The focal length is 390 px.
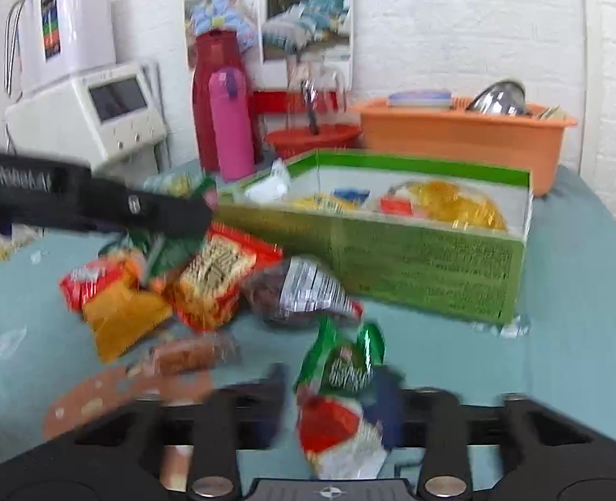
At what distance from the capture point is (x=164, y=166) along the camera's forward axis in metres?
1.00

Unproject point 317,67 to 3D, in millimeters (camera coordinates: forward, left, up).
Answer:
(662, -13, 330)

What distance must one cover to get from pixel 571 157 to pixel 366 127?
0.42m

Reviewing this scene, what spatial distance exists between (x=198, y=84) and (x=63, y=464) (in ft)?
2.57

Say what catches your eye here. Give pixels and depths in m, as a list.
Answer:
- white appliance (85, 110): 0.728 m

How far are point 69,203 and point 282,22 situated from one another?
0.73 metres

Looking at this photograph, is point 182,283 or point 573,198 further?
point 573,198

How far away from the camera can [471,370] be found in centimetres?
23.1

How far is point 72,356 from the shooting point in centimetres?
28.7

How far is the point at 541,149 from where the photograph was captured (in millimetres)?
433

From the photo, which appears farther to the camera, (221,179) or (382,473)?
(221,179)

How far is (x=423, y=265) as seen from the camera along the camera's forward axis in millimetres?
272

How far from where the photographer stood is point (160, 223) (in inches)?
6.23

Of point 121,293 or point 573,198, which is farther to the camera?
point 573,198

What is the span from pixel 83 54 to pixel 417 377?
0.94 meters

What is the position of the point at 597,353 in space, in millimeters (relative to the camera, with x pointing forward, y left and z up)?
(218, -203, -70)

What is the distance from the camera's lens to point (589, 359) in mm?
215

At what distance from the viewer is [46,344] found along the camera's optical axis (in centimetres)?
30.3
